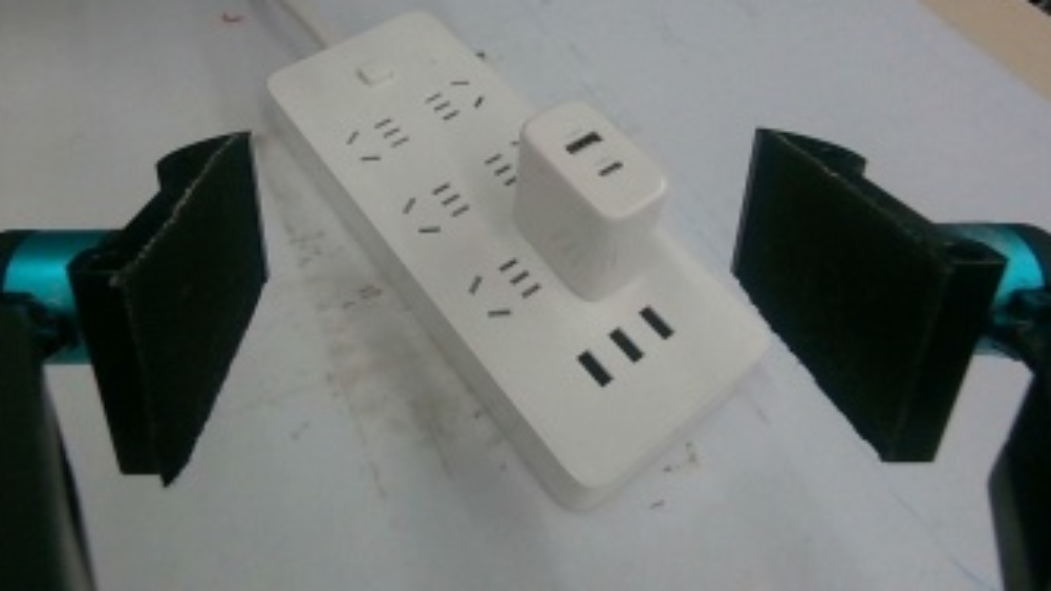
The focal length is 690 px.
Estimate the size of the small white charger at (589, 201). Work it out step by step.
Physical span ≈ 5.8 cm
Edges: (523, 136), (646, 258)
Apparent span = √((646 - 523)² + (258 - 136)²) = 173 px
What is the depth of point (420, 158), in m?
0.273
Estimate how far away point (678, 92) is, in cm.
33.5
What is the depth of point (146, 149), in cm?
31.6
